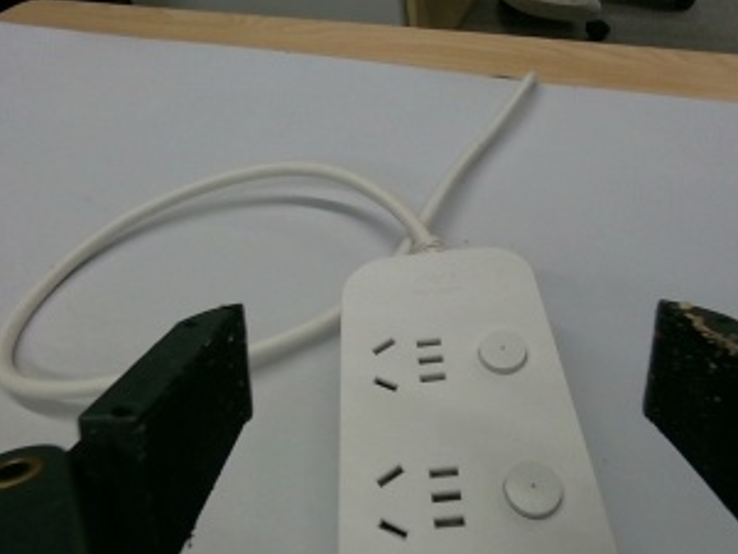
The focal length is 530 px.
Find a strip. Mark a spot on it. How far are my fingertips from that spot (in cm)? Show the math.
Where the fingertips would meet: at (440, 322), depth ≈ 11.2 cm
Strip: at (469, 479), depth ≈ 13.8 cm
Ahead = object depth - fingertip depth = 13.8 - 11.2 = 2.6 cm
Right of the fingertips ≈ 1.0 cm
Down from the fingertips ≈ 4.3 cm
Total distance = √(ahead² + right² + down²) = √(2.6² + 1.0² + 4.3²) = 5.1 cm
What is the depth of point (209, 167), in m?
0.29
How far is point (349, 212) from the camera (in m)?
0.25
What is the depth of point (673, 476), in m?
0.16
